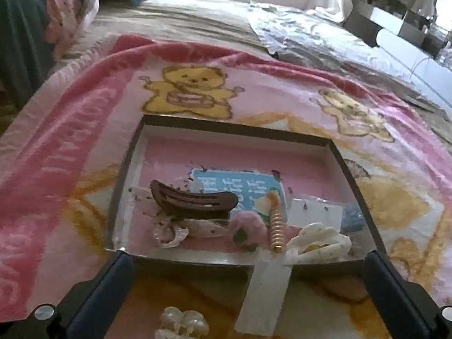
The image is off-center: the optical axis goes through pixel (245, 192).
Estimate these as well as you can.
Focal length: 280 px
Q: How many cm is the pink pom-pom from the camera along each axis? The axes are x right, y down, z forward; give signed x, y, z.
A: 0.2, 5.3, 28.6
